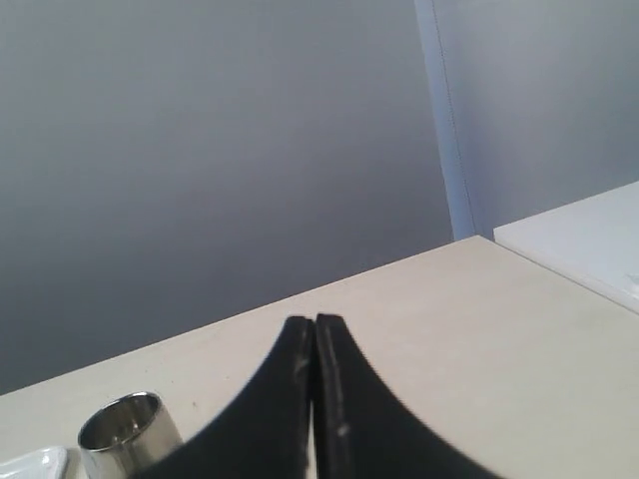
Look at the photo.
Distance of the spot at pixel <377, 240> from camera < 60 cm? no
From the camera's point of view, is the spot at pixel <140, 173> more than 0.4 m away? yes
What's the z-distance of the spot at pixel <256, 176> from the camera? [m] about 0.902 m
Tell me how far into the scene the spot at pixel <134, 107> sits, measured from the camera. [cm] about 83.0 cm
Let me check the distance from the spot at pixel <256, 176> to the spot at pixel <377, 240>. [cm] about 27.7 cm
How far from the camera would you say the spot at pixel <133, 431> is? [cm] about 43.2 cm
